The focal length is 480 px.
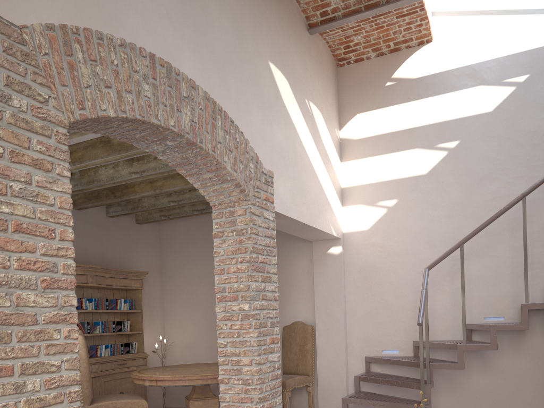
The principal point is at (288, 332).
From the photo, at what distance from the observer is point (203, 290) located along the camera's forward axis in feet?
23.0

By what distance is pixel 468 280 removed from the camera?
5427 millimetres

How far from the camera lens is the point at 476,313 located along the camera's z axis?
17.7 feet

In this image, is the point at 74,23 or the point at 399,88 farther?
the point at 399,88

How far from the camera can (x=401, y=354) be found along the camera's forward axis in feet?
19.0

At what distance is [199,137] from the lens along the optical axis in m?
3.33

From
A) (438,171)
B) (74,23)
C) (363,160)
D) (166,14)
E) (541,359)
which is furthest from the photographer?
(363,160)

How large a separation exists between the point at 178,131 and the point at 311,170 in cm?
229

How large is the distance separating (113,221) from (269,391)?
12.3 feet

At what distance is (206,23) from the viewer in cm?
345

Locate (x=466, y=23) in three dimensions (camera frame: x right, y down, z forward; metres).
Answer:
(1.97, -3.43, 5.34)

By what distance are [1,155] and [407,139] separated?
186 inches

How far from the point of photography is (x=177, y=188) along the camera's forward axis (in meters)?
5.18

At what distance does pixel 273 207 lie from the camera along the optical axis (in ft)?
14.1

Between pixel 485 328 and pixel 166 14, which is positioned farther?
pixel 485 328

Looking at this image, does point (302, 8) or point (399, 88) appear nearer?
point (302, 8)

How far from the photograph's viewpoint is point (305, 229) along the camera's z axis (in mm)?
5315

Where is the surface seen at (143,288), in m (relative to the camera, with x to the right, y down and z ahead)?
(-2.09, -0.64, 6.95)

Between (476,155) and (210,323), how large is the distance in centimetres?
404

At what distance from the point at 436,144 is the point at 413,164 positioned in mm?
331

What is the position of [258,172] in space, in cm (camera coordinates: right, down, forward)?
(-25, -135, 406)

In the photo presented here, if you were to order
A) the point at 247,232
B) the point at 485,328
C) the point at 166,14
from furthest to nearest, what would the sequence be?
the point at 485,328, the point at 247,232, the point at 166,14

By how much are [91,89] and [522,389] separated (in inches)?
192
